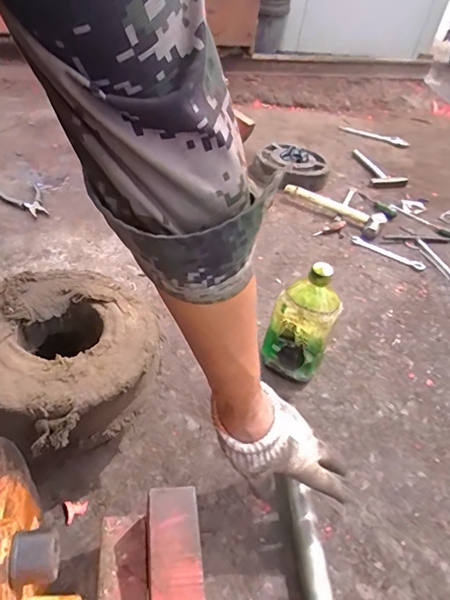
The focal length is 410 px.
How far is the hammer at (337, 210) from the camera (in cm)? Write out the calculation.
Edges: (283, 190), (383, 224)
Real span across the line of sight ≈ 30.2 cm
Span in pixels = √((383 − 283)² + (224 − 190)²) = 106 px
Distance = focal length × real span / span in pixels = 410 × 30.2 / 106 = 116.8 cm
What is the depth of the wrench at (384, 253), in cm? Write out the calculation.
Edges: (350, 238), (425, 269)
Real span across the line of sight ≈ 20.3 cm
Span in pixels = √((425 − 350)² + (269 − 238)²) = 81 px
Distance = focal length × real span / span in pixels = 410 × 20.3 / 81 = 102.8 cm
